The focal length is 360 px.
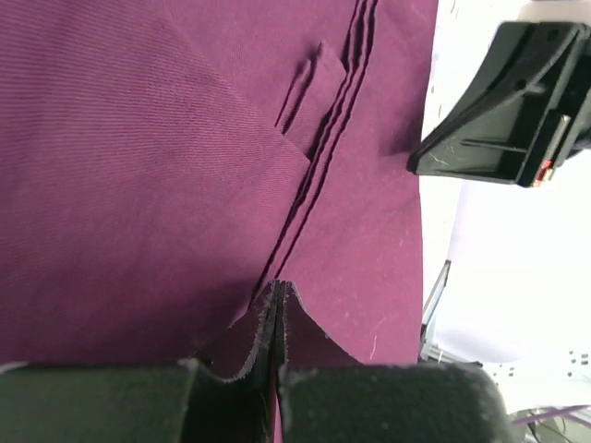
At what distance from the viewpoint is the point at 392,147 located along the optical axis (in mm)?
243

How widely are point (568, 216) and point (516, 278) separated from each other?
0.175m

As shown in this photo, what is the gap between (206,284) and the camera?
12.2cm

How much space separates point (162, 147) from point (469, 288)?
88.3 cm

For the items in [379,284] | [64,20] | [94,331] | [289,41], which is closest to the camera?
[64,20]

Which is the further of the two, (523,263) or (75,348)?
(523,263)

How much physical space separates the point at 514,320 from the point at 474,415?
946mm

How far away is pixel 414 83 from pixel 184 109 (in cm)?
19.5

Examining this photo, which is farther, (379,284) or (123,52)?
(379,284)

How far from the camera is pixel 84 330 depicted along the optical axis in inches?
3.38

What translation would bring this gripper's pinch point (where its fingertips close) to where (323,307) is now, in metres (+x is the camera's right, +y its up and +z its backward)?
(0.020, -0.021, -0.049)

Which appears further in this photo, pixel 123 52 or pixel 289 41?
pixel 289 41

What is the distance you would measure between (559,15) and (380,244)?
19.6 centimetres

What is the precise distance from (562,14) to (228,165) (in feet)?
0.873

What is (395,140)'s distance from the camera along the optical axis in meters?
0.243

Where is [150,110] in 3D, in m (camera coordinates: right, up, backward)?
(-0.036, 0.027, -0.086)

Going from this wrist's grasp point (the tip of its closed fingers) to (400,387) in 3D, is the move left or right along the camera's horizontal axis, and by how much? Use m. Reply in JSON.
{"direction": "right", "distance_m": 0.017}

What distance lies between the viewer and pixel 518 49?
0.746ft

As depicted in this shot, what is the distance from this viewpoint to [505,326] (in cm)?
84.1

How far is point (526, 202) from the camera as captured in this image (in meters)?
0.680

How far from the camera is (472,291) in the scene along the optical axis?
843mm

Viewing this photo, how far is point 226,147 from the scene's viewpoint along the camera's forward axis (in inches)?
4.32

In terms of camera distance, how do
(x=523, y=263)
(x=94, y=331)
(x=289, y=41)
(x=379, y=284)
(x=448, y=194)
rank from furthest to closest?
(x=523, y=263) → (x=448, y=194) → (x=379, y=284) → (x=289, y=41) → (x=94, y=331)

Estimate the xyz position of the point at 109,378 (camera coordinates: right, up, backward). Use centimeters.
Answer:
(-1.8, -1.4, -3.3)

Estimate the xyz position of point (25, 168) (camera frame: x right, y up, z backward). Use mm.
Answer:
(-52, 11, -67)

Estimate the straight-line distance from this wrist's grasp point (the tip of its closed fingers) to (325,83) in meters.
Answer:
0.085

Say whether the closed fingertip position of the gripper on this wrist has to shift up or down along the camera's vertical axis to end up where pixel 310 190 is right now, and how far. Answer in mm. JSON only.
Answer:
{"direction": "up", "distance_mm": 39}
